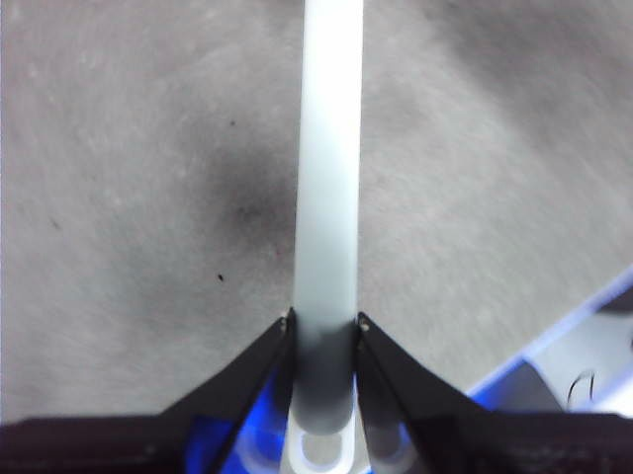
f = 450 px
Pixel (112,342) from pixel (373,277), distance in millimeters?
178

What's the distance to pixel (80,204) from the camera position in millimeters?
323

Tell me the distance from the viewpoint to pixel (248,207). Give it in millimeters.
325

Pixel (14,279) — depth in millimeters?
305

